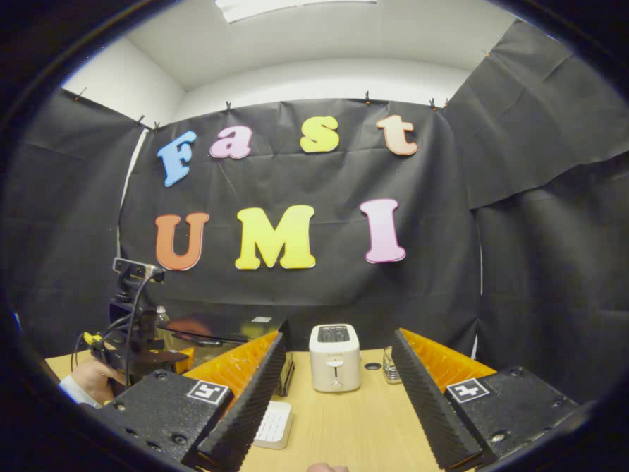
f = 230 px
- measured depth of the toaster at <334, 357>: 20 inches
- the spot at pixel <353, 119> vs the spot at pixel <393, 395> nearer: The spot at pixel <393, 395>
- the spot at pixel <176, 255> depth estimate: 37 inches
